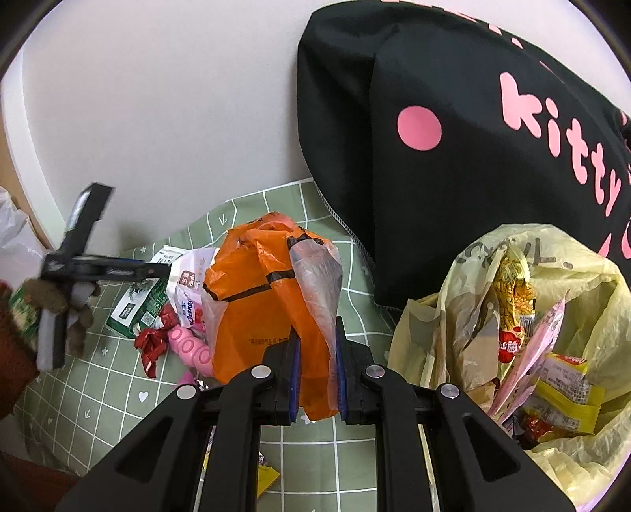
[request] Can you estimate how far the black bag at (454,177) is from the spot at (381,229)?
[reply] about 7.8 cm
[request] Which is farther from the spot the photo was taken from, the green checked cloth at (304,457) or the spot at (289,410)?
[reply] the green checked cloth at (304,457)
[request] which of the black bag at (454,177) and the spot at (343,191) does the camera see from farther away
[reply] the spot at (343,191)
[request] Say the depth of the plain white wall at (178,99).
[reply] about 21.0 cm
